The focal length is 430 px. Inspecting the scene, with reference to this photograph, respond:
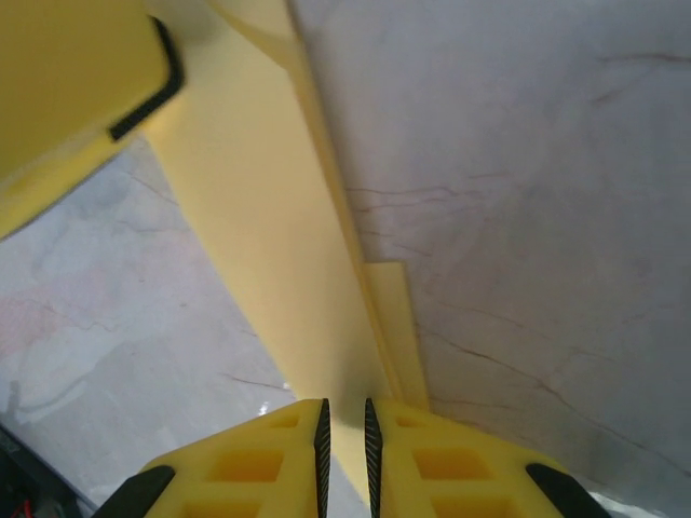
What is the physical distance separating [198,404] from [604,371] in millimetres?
125

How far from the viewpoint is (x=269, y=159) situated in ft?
0.290

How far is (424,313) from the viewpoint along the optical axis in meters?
0.082

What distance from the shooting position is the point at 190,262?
0.119m

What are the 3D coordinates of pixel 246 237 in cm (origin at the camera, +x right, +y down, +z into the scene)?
(-2.2, -0.5, 10.1)

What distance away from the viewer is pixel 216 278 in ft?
0.378

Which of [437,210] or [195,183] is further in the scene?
[195,183]

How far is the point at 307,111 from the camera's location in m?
0.080

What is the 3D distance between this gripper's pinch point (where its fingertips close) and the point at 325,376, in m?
0.013

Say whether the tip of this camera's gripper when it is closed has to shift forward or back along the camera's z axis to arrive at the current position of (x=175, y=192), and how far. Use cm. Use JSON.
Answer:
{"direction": "forward", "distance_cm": 1.9}

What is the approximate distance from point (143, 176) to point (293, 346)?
64 millimetres

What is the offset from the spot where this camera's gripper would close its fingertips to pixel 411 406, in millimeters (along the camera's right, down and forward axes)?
(14, -4, -1)

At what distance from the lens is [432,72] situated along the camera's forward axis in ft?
0.215

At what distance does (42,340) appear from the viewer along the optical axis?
0.715 ft

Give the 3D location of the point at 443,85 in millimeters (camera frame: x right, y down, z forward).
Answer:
(16, -27, 65)

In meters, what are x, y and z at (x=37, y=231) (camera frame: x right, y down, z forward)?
(-0.125, -0.012, 0.173)

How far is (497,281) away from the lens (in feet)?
0.234

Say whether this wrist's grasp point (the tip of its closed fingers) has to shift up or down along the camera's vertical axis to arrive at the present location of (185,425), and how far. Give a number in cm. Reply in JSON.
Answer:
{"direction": "down", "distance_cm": 2.7}

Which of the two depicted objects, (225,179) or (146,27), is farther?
(225,179)

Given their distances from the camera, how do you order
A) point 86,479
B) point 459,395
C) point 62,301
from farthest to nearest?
point 86,479 → point 62,301 → point 459,395

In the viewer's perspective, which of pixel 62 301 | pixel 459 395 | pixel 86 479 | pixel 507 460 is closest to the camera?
pixel 507 460

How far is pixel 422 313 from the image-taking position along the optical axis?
0.082 m

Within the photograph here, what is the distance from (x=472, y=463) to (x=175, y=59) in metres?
0.098

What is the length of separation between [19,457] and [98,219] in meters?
0.297

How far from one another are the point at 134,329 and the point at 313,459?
11.4 centimetres

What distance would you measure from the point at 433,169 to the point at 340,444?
0.074m

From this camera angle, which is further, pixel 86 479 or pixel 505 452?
pixel 86 479
